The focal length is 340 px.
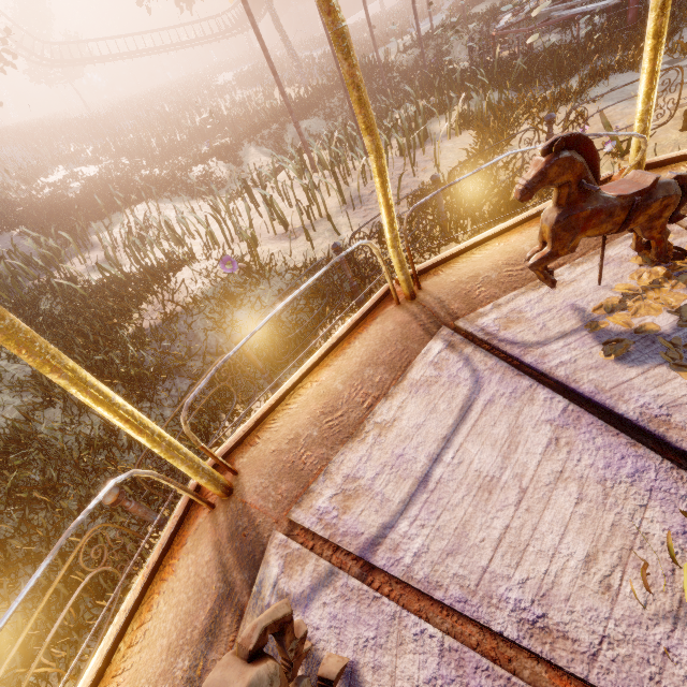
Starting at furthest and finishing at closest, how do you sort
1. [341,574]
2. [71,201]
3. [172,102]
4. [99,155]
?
[172,102] → [99,155] → [71,201] → [341,574]

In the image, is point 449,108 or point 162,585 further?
point 449,108

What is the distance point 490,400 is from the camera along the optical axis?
1952 mm

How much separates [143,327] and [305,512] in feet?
17.8

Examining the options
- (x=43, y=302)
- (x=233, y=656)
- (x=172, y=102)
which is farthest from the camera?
(x=172, y=102)

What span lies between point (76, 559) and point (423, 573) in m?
4.49

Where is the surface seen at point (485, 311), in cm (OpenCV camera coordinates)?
(102, -23, 246)

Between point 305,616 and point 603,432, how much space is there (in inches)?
63.4

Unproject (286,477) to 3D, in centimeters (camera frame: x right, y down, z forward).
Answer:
(-35, 81, 208)

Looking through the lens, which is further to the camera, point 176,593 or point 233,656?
point 176,593

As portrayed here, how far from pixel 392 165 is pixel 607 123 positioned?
4.90m

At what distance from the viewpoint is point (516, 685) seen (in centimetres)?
116

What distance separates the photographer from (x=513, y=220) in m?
2.85

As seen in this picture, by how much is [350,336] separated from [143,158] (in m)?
26.7

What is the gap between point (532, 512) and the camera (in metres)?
1.52

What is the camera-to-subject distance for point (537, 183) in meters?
1.70

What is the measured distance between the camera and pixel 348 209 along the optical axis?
8086 mm

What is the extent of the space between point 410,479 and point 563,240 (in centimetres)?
155

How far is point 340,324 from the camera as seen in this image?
5949 millimetres

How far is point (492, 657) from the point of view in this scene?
1.27 metres

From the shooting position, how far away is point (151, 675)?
1.54 metres

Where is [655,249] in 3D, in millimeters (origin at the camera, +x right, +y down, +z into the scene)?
(1846, -556, 2033)

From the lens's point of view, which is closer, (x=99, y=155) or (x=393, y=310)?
(x=393, y=310)
